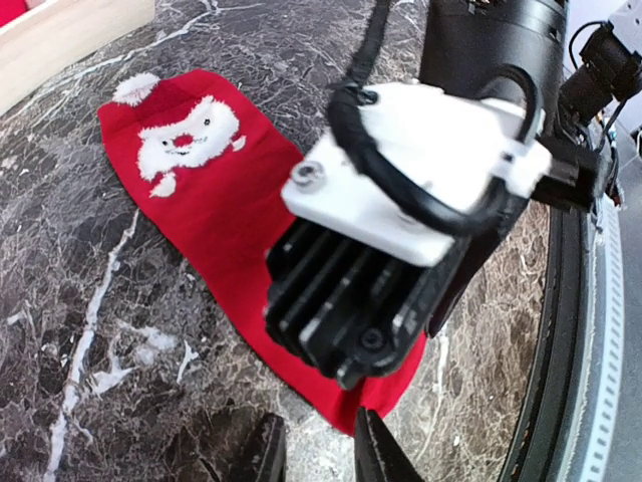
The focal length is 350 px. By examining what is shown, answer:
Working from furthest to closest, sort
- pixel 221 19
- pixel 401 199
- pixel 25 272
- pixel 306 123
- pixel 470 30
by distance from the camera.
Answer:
pixel 221 19 → pixel 306 123 → pixel 25 272 → pixel 470 30 → pixel 401 199

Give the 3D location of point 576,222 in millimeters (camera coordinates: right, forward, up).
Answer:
(247, 257, 19)

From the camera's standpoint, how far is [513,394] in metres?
0.168

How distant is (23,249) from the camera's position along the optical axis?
12.7 cm

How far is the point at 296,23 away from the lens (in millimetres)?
253

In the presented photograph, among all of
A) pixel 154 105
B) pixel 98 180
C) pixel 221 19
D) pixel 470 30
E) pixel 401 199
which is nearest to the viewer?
pixel 401 199

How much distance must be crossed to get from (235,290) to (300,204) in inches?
3.54

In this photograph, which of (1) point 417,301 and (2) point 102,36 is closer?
(1) point 417,301

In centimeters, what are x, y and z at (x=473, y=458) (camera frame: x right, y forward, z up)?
(8.7, 14.6, -11.6)

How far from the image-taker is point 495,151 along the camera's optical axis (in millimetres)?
61

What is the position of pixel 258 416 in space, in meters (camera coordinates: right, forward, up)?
(-0.023, 0.132, -0.073)

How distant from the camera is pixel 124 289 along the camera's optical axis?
13.7 cm

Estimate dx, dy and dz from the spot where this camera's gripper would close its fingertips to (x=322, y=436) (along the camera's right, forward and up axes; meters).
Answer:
(0.002, 0.045, -0.033)

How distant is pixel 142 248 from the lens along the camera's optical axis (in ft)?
0.481

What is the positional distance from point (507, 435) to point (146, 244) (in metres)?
0.220

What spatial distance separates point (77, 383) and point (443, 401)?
0.174 meters

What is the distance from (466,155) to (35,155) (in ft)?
0.678

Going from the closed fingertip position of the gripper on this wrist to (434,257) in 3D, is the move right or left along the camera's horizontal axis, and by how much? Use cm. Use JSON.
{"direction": "right", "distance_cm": 1.9}

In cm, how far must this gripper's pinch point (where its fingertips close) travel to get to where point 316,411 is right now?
5.3

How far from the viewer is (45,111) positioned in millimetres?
158

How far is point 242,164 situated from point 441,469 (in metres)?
0.190

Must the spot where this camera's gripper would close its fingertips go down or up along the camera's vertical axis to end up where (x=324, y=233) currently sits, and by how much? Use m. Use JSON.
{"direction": "up", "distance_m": 0.054}

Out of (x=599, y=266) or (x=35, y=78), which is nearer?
(x=35, y=78)

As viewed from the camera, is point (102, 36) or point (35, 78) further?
point (102, 36)

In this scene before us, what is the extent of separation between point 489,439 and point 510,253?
0.123 meters

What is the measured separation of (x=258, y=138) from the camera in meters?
0.185

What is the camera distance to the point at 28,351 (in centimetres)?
11.1
